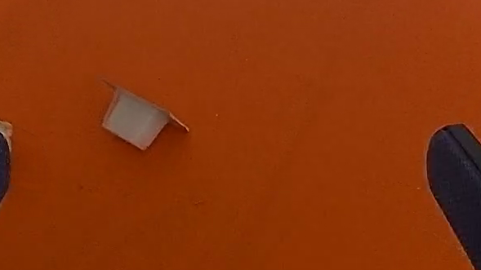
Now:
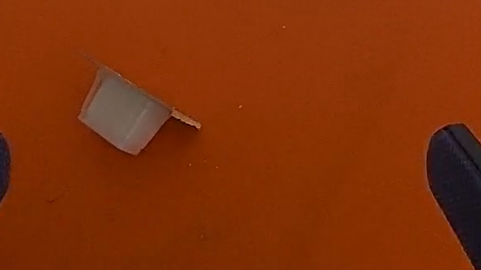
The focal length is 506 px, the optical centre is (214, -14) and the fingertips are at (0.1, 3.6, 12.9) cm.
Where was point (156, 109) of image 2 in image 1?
[159, 116]
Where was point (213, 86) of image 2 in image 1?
[198, 102]
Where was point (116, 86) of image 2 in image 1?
[129, 101]
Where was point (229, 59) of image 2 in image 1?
[209, 84]
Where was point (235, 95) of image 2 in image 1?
[214, 107]
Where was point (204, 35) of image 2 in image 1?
[190, 68]
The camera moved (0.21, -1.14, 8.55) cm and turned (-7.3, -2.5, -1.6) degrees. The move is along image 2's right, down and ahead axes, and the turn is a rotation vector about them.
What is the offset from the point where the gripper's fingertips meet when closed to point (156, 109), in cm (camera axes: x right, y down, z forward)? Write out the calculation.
Same point in image 1: (159, 116)
Lens distortion: small
Without the rotation = (159, 116) rotated by (7.3, 2.5, 1.6) degrees = (180, 48)
Disparity in y = 48 - 109 = -61 px
Pixels from centre = 48 - (-14) = 62 px
Depth = (focal length * move down - pixels from centre * move ahead) / disparity = (506 * (-1.14) - 62 * 8.55) / (-61) = (-576.84 - 530.1) / (-61) = -1106.94 / (-61) = 18.1 cm
Right of the camera ~ -2.1 cm
Down from the camera ~ 4.6 cm
From the fingertips = (right, down, depth) - fingertips = (-2.1, 4.6, 18.1) - (0.1, 3.6, 12.9) = (-2.2, 1.0, 5.2) cm
Between the fingers? no
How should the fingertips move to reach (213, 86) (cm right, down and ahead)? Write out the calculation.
Same point in image 1: (198, 102)
Lens distortion: small
Without the rotation = (198, 102) rotated by (7.3, 2.5, 1.6) degrees = (218, 36)
Disparity in y = 36 - 86 = -50 px
Pixels from centre = 36 - (-14) = 50 px
Depth = (focal length * move down - pixels from centre * move ahead) / disparity = (506 * (-1.14) - 50 * 8.55) / (-50) = (-576.84 - 427.5) / (-50) = -1004.34 / (-50) = 20.1 cm
Right of the camera = (x - centre x) * depth / focal length = (213 - 214) * 20.1 / 506 = 0.0 cm
Down from the camera = (y - centre y) * depth / focal length = (86 - (-14)) * 20.1 / 506 = 4.0 cm
From the fingertips = (right, down, depth) - fingertips = (0.0, 4.0, 20.1) - (0.1, 3.6, 12.9) = (-0.1, 0.4, 7.2) cm
Between the fingers? no
